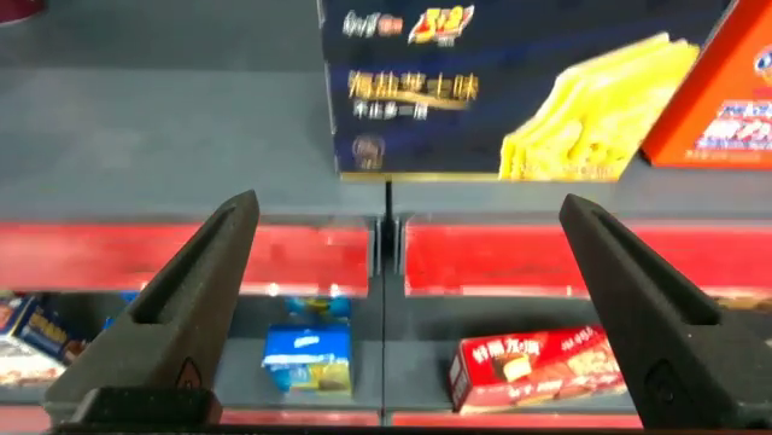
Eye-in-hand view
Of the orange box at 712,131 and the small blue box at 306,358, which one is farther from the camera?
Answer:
The more distant is the small blue box.
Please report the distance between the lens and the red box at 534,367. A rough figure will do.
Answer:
44 centimeters, roughly.
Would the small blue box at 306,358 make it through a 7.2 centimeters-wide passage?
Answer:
No.
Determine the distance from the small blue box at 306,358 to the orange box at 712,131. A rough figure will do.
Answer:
It's about 40 centimeters.
